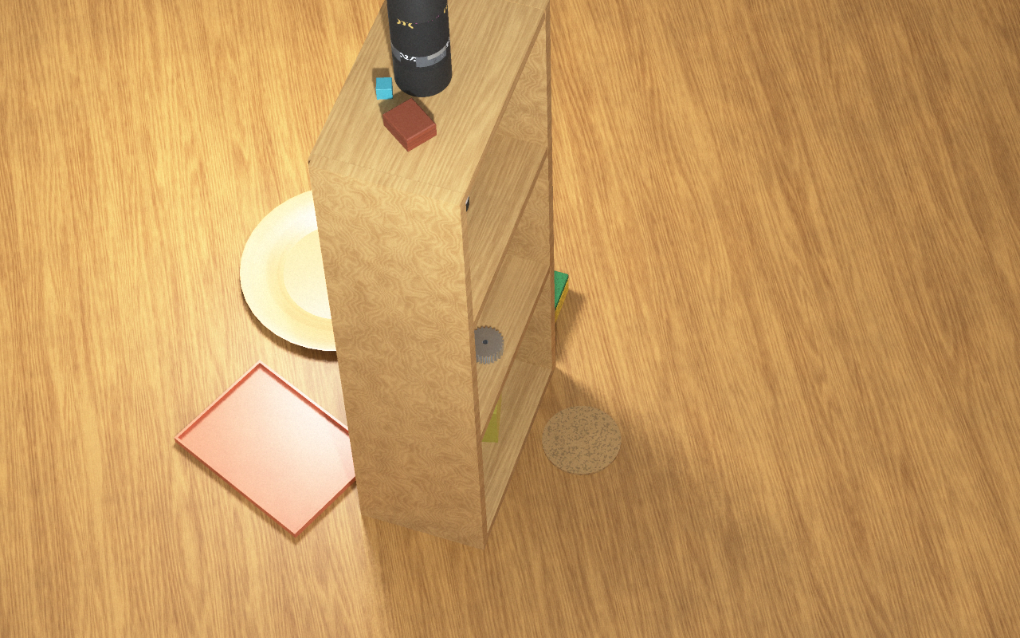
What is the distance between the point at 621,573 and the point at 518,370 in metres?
0.314

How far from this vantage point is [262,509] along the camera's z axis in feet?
10.076

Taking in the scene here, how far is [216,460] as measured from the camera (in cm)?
311.8

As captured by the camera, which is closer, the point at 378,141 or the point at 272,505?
the point at 378,141

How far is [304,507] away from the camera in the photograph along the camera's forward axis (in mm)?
3077

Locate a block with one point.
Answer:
(384, 88)

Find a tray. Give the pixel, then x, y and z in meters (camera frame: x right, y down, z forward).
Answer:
(273,447), at (-0.300, 0.163, 3.126)

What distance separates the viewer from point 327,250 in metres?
2.596

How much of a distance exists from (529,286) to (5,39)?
3.278 feet

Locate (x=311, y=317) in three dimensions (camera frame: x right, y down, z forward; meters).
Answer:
(-0.260, -0.002, 3.232)

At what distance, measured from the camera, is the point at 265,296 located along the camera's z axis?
10.649ft

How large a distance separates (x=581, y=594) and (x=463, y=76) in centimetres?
76.0

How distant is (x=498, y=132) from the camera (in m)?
2.788

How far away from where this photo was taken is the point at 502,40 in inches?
100.92

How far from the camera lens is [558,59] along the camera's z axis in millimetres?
3473

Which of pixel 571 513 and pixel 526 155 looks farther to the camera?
pixel 571 513

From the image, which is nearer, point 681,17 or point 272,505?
point 272,505

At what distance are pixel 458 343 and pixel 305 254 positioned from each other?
2.221 ft

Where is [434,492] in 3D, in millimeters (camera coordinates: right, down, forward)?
(-90, 208, 2959)
